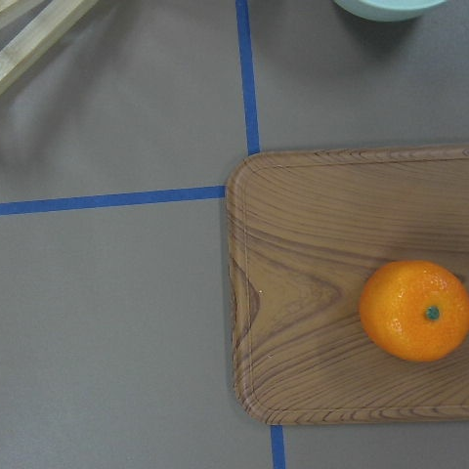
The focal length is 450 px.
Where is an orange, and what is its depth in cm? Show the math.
Pixel: (415, 310)
Opposite edges: (416, 261), (416, 361)
Apparent span = 361 - 261 = 100 px
Physical span: about 6.8 cm
Depth = focal length * physical span / apparent span = 450 * 6.8 / 100 = 30.6 cm
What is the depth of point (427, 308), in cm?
30.4
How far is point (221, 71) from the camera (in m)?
0.381
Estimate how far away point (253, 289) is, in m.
0.361
